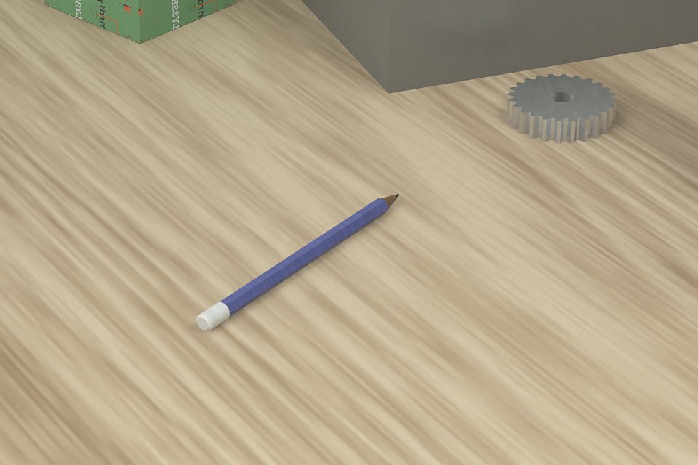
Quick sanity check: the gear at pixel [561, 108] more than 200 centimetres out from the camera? No
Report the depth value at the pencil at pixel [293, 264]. 93.8 centimetres
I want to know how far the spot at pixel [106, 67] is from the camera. 111.6 centimetres
